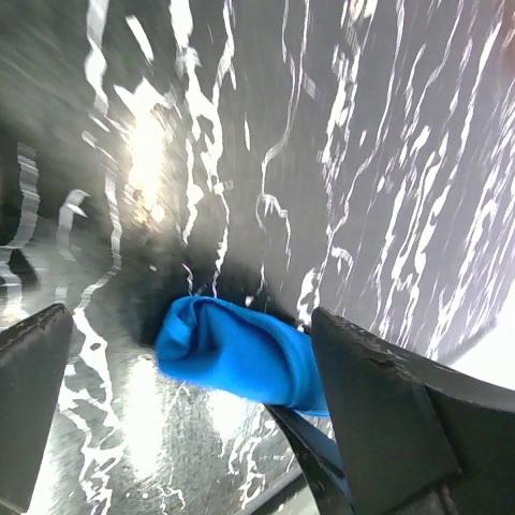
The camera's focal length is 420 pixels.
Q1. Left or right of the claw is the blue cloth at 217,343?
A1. From what I can see, right.

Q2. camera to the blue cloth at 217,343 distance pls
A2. Roughly 21.1 cm from the viewpoint.

